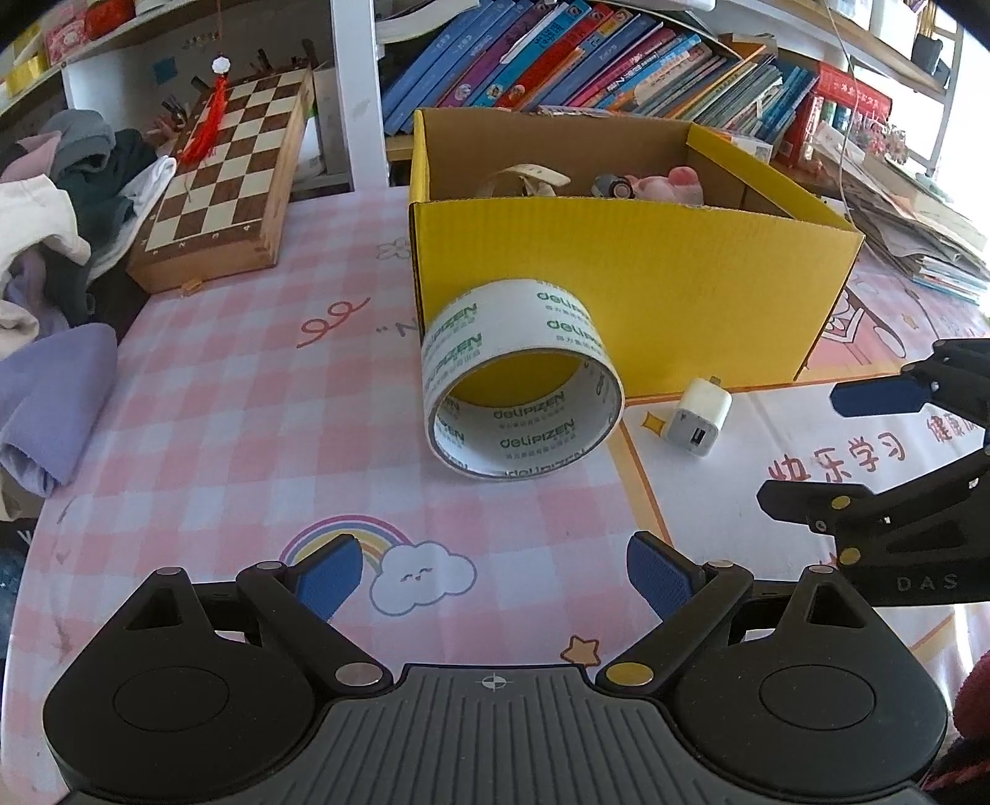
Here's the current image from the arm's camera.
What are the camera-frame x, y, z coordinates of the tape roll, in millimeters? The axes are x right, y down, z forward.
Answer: 1, -40, 167
